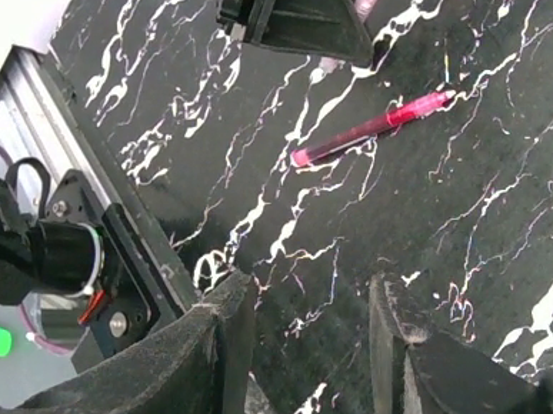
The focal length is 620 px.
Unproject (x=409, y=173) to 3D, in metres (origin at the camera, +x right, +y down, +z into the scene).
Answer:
(0.080, -0.020, 0.366)

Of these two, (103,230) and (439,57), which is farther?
(103,230)

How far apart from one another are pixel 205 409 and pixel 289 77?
0.37m

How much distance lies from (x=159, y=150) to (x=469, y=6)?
0.29 metres

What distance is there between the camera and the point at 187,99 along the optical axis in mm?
521

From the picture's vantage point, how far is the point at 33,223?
1.728 feet

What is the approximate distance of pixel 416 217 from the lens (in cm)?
35.9

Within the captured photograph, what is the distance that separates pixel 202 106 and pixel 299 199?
0.14m

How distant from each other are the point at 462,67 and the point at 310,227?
0.14m

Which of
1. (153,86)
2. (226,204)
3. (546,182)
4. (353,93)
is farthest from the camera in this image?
(153,86)

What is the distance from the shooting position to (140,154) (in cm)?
55.2

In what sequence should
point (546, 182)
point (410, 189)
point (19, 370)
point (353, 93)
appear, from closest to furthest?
1. point (546, 182)
2. point (410, 189)
3. point (353, 93)
4. point (19, 370)

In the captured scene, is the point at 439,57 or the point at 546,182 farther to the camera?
the point at 439,57

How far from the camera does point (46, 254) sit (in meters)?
0.51

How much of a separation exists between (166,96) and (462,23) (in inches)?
10.71

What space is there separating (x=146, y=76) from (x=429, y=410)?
53.6cm

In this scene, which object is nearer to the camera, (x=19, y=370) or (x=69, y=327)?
(x=69, y=327)

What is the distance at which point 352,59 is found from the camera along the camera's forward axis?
0.38m

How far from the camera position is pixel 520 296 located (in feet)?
1.02

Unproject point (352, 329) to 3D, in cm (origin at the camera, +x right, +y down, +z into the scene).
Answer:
(4.7, 7.5, 37.6)

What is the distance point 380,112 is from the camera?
1.270ft

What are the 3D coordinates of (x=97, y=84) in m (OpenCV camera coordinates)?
(-0.170, -0.117, 0.617)

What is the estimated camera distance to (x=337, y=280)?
390 mm
